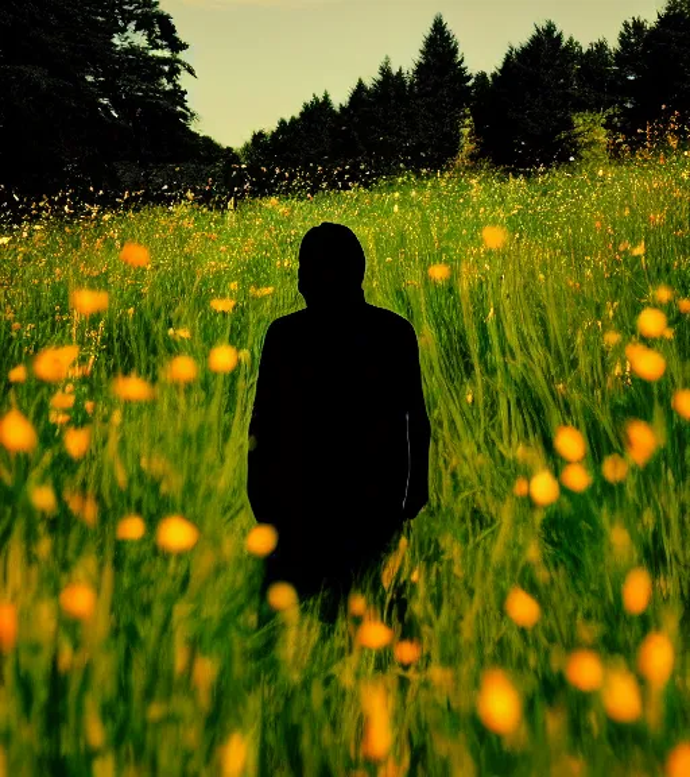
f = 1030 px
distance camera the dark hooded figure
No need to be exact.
10 ft
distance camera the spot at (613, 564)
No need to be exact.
10 ft
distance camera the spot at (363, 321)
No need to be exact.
10 ft
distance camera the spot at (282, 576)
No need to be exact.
10 ft
